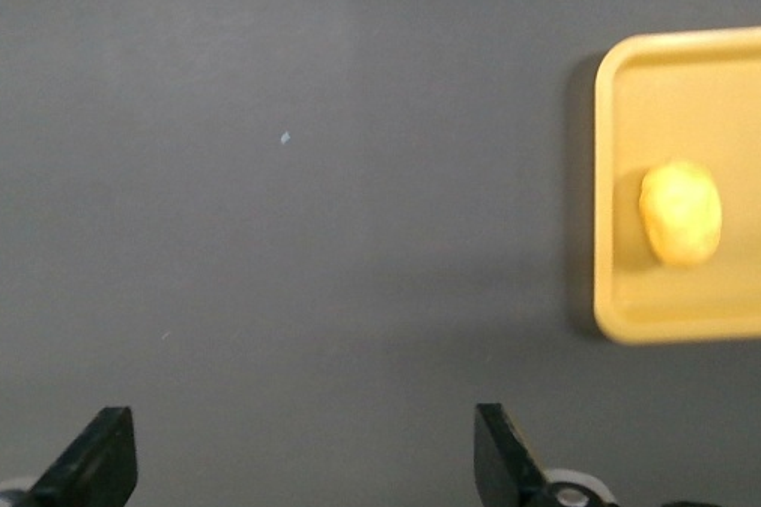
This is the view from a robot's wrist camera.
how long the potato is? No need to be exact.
88 millimeters.
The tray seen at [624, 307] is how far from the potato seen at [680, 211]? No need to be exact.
113 millimeters.
